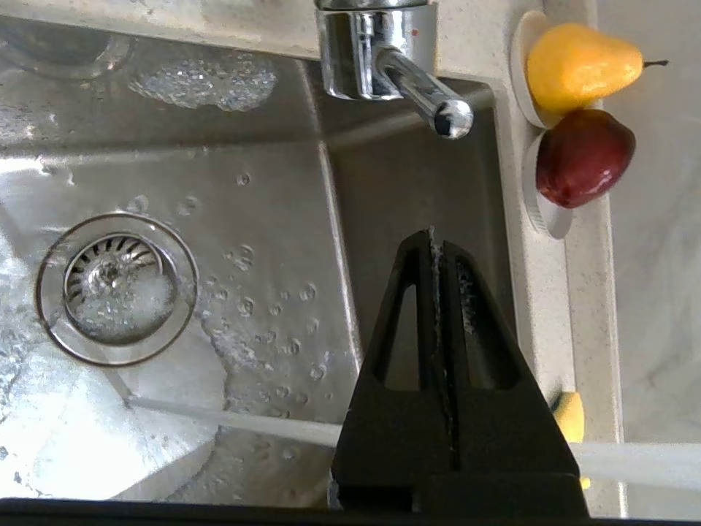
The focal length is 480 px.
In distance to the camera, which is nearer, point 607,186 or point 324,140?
point 607,186

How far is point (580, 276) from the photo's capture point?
502mm

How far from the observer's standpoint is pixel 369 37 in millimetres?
182

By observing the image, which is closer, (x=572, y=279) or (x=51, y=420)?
(x=51, y=420)

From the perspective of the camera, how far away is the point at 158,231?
0.435 metres

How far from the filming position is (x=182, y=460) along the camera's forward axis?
44.2 centimetres

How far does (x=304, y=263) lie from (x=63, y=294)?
240mm

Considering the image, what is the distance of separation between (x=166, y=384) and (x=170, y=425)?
3.7cm

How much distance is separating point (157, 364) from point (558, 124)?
1.395 ft

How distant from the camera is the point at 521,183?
0.443 m

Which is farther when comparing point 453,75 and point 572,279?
point 572,279

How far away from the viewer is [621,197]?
47.4 centimetres

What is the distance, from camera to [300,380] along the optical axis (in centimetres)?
54.4

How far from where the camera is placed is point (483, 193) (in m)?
0.452

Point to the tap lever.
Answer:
(427, 101)

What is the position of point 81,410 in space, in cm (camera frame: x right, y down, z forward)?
(-21.1, 11.6, 38.9)

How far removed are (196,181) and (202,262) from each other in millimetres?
76

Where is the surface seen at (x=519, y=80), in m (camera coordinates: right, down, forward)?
(0.156, -0.168, 0.433)
